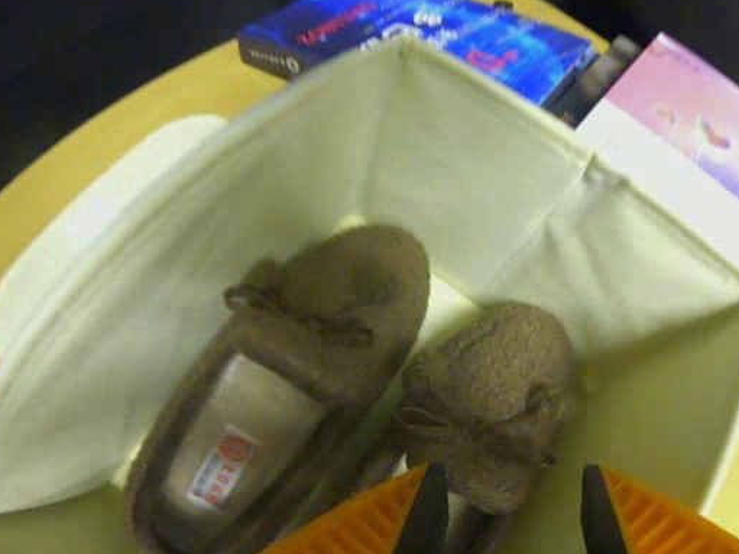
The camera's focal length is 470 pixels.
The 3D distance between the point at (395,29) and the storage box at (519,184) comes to 268 mm.
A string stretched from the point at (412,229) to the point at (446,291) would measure 49 mm.
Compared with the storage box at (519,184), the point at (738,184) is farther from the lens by 62 mm.
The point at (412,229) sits 263 mm from the camera.
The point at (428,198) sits 237 mm from the camera.
